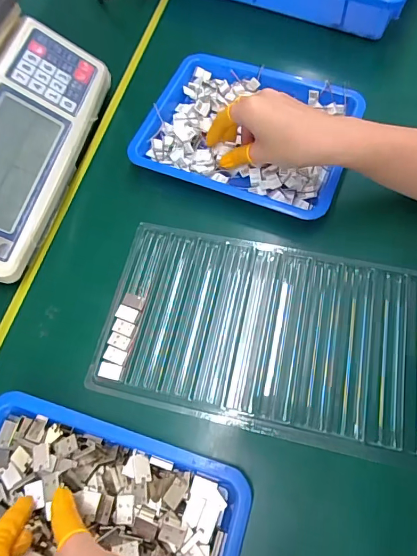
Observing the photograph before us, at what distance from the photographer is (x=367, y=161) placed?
1.121ft

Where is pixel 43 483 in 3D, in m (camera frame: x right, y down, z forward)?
(-0.122, 0.151, 0.314)

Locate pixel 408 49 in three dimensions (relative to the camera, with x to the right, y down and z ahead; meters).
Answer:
(0.254, -0.291, 0.491)

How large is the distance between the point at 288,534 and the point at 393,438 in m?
0.106

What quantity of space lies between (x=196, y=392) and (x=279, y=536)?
0.118 meters

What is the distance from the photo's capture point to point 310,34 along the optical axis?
519 mm

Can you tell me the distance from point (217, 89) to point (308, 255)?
0.228 meters

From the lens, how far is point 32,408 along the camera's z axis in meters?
0.334

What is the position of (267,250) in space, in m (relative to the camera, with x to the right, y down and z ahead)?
(0.057, -0.027, 0.388)

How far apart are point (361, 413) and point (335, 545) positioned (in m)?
0.094

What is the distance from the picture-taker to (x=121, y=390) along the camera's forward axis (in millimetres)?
354

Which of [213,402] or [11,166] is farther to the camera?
[11,166]

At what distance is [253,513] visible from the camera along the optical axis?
1.044 feet

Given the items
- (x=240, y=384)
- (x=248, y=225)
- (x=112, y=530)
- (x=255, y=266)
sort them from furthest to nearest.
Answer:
(x=248, y=225)
(x=255, y=266)
(x=240, y=384)
(x=112, y=530)

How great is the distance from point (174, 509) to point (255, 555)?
0.067 metres

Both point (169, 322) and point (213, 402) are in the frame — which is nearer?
point (213, 402)

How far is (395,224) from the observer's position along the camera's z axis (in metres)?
0.405

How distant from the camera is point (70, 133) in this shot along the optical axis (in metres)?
0.426

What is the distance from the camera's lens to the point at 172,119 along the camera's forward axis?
460mm

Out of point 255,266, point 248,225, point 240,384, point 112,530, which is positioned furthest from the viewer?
point 248,225

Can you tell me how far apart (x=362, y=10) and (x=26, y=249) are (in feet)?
1.500

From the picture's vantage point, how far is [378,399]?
1.109 ft

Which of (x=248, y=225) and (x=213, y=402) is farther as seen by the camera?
(x=248, y=225)
